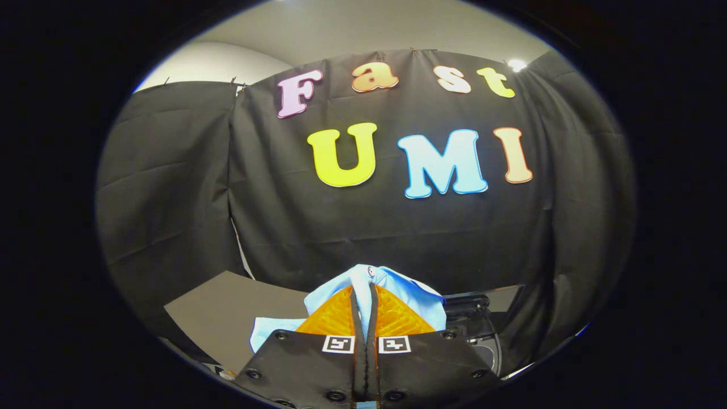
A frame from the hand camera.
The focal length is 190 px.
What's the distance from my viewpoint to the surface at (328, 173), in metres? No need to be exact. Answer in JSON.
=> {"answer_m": 0.82}
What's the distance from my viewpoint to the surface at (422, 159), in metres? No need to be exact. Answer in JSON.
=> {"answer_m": 0.72}
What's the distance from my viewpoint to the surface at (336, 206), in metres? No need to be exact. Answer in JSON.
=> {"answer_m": 0.85}
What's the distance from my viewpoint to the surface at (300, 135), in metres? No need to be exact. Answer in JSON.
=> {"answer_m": 0.80}
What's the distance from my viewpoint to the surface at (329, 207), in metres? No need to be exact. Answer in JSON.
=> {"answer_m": 0.86}
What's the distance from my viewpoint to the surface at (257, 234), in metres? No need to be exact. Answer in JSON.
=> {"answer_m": 0.83}
